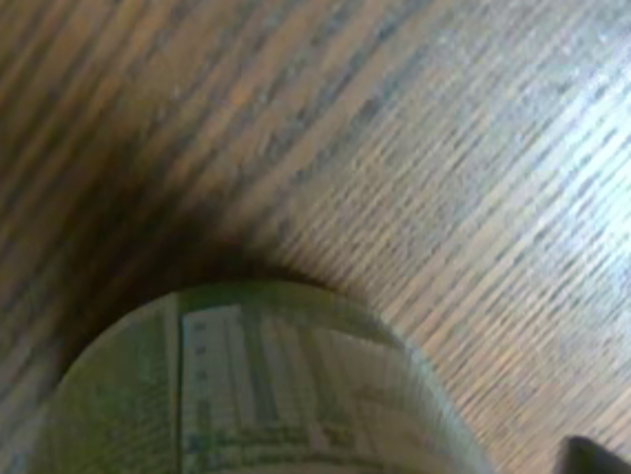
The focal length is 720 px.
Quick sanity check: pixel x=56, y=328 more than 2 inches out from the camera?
yep
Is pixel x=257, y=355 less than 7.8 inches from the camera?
yep
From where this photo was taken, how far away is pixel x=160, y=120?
4.1 inches
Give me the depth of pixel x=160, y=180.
4.2 inches
